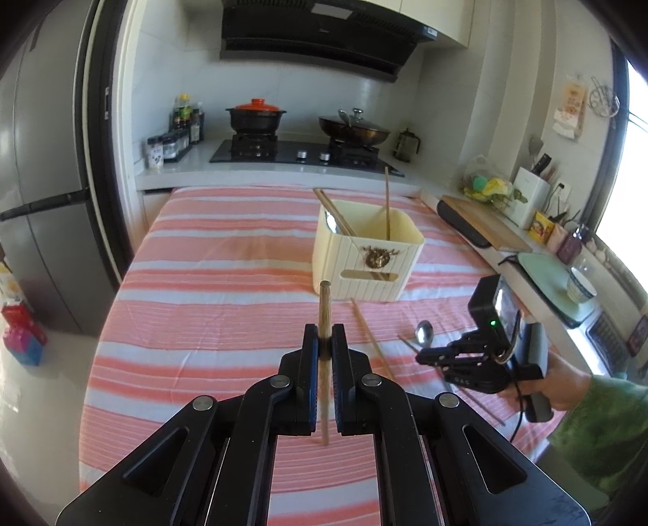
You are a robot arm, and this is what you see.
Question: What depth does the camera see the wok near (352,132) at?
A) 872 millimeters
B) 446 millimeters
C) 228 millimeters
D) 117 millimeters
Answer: A

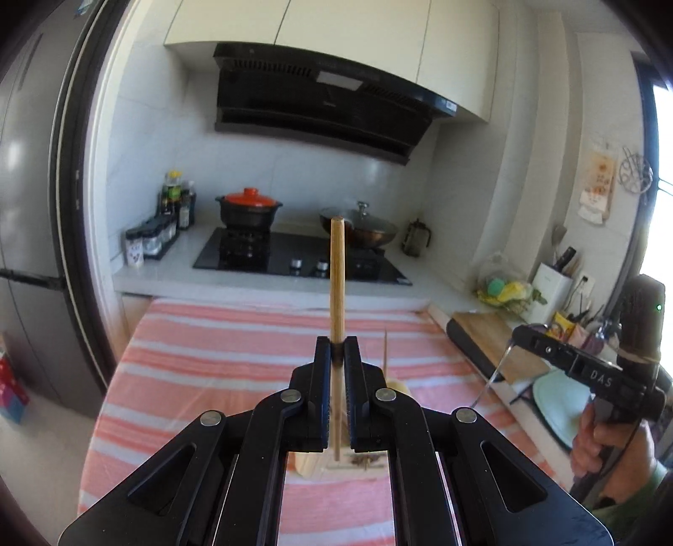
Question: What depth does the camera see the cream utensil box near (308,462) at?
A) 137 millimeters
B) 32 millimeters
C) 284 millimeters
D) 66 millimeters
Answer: C

